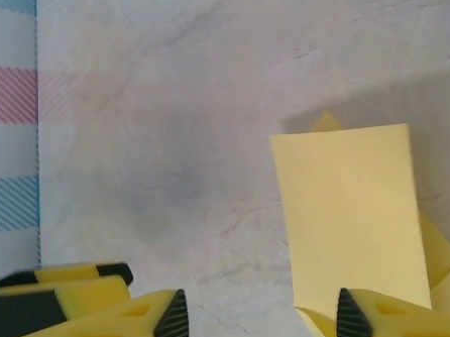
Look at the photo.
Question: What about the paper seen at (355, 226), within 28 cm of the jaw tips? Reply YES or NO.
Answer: YES.

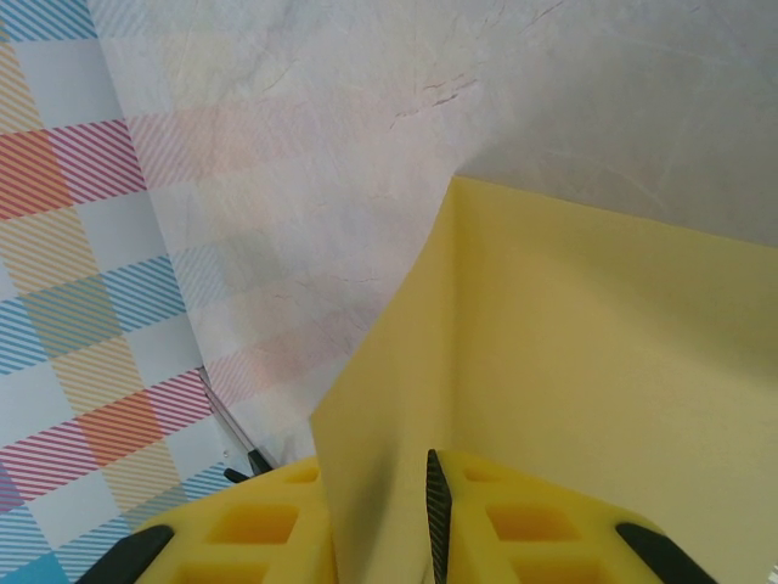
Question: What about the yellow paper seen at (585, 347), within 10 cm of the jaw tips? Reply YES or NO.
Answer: YES.

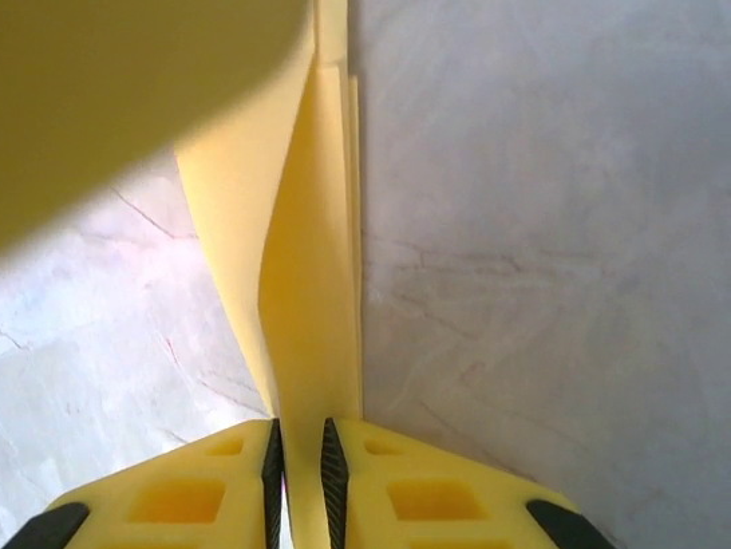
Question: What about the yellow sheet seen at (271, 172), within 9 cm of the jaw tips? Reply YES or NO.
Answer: YES.

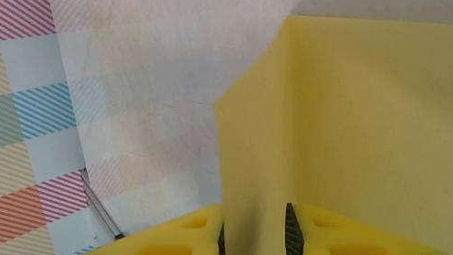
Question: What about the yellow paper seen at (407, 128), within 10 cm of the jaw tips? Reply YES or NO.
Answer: YES.

